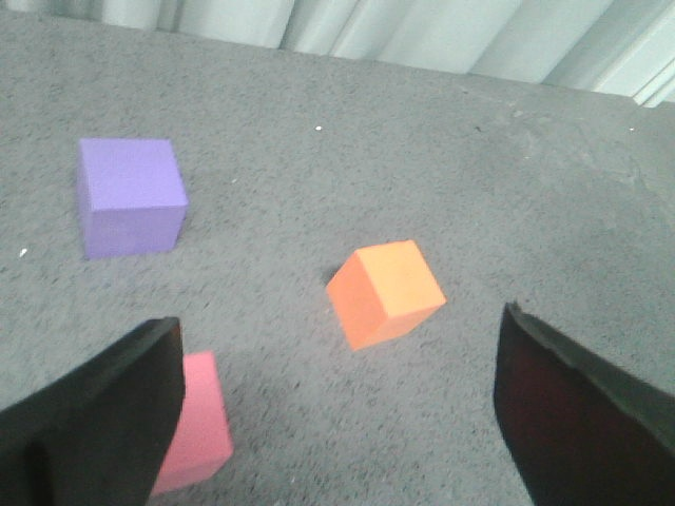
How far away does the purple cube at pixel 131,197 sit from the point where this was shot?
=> Approx. 34.5 centimetres
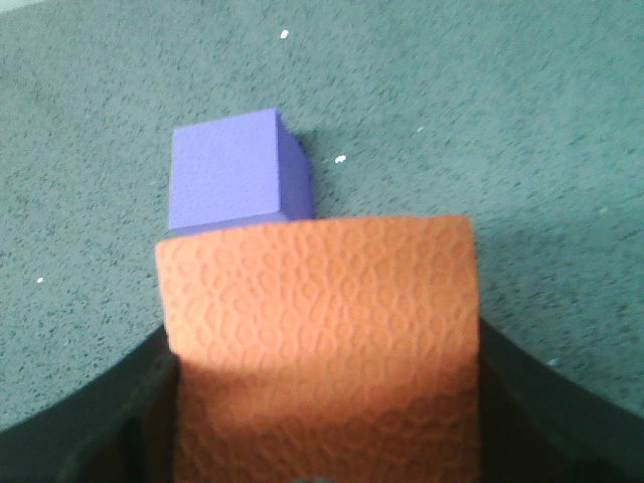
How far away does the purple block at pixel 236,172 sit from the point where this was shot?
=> Approx. 25.0 centimetres
